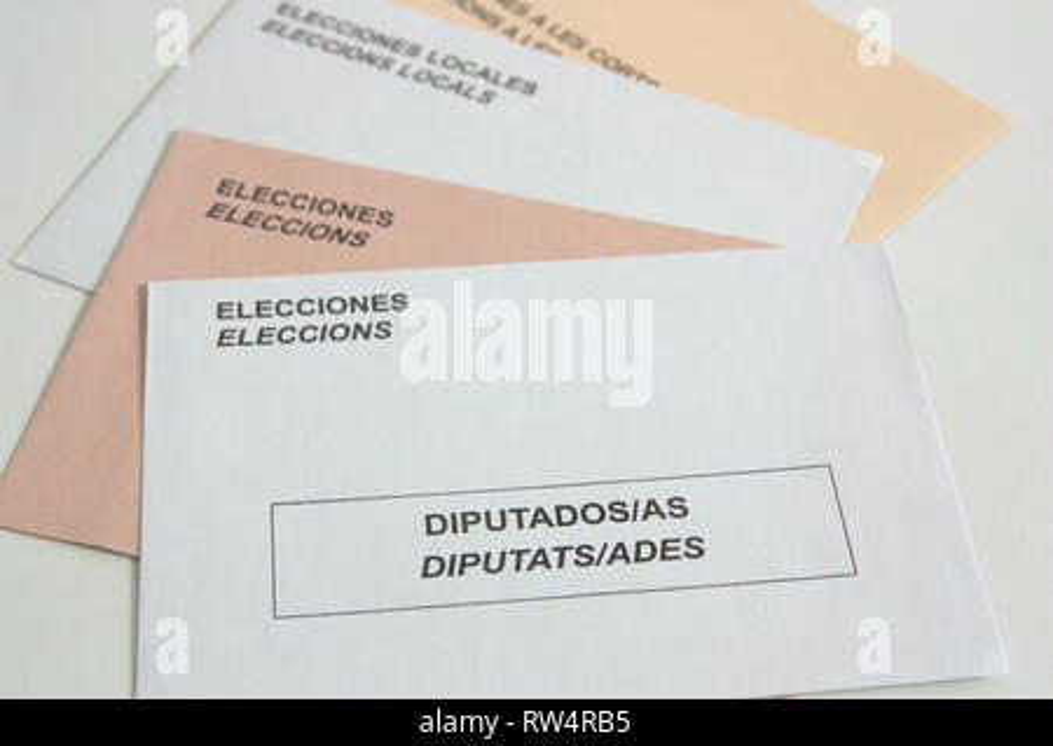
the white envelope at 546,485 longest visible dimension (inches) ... 6
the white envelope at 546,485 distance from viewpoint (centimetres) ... 29
